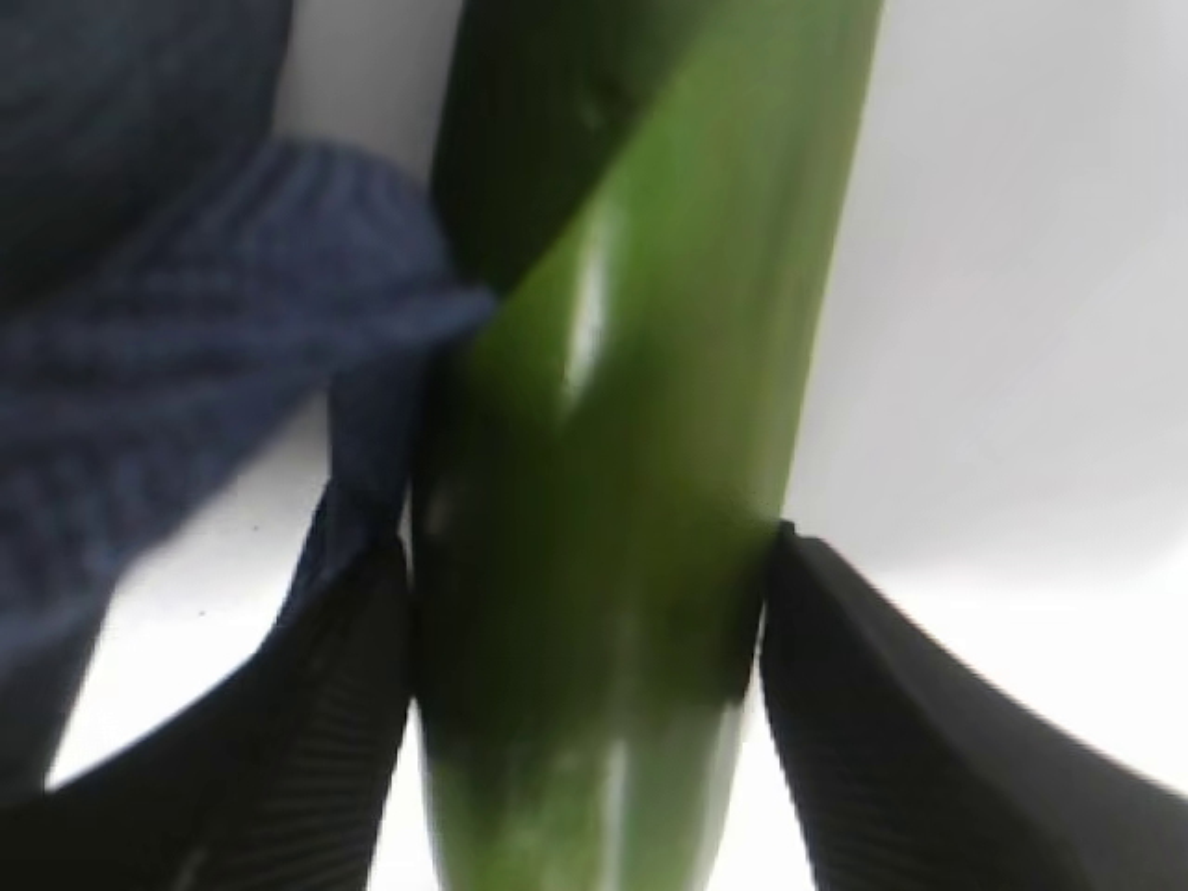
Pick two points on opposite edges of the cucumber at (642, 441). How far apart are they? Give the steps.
Real size: about 4.2 cm
Edge pixels: (437, 404), (788, 468)
Size in the image = sqrt((788 - 437)^2 + (468 - 404)^2) = 357 px
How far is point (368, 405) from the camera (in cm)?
10.3
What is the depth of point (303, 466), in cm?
14.2
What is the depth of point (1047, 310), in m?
0.117
